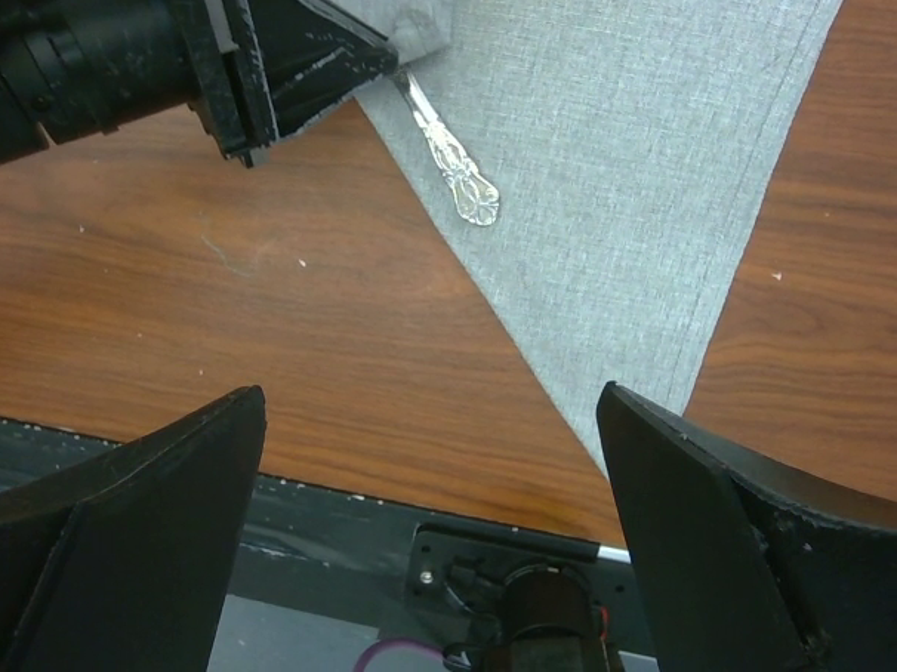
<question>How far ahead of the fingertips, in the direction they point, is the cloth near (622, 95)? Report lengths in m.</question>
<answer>Approx. 0.224 m.</answer>
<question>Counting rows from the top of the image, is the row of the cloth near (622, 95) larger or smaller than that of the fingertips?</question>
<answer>Smaller.</answer>
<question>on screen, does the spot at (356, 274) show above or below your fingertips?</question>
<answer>Above.</answer>
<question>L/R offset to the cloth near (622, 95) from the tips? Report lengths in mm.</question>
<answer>106 mm right.</answer>
